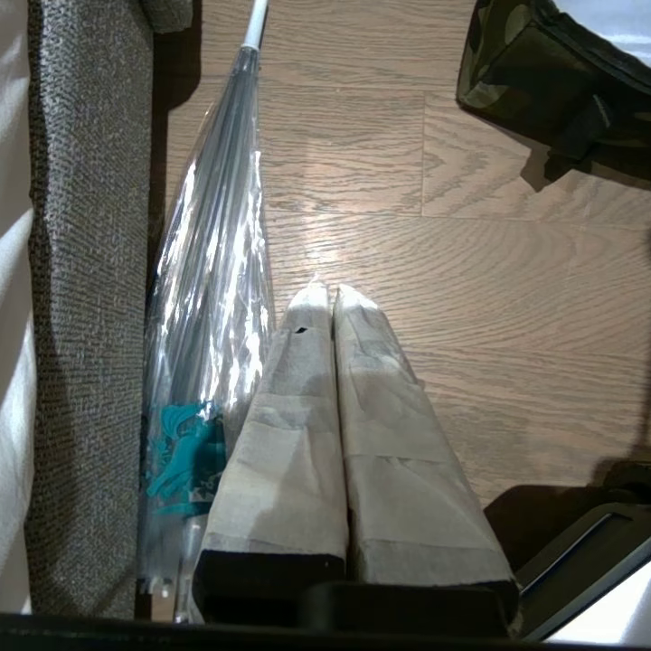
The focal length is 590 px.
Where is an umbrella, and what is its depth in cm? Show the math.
Pixel: (211, 322)
Endpoints: (154, 600), (256, 87)
Size in pixels = sqrt((256 - 154)^2 + (600 - 87)^2) = 523 px
Actual size ≈ 50.1 cm
Distance = focal length * actual size / size in pixels = 590 * 50.1 / 523 = 56.5 cm
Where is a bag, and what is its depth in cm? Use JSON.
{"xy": [628, 100], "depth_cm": 45.9}
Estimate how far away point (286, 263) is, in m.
0.607
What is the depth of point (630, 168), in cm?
59.3
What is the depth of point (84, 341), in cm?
33.9
